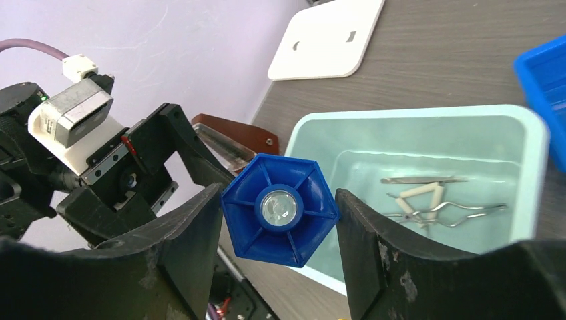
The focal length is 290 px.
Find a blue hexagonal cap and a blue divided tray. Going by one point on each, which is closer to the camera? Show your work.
Blue hexagonal cap: at (281, 215), depth ~ 13.0 cm
Blue divided tray: at (541, 63), depth ~ 32.1 cm
Comparison: 13.0 < 32.1
Closer: blue hexagonal cap
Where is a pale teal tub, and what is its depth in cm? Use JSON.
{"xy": [482, 143], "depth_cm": 31.6}
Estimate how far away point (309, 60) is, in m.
0.713
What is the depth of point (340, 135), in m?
0.441
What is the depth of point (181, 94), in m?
0.736
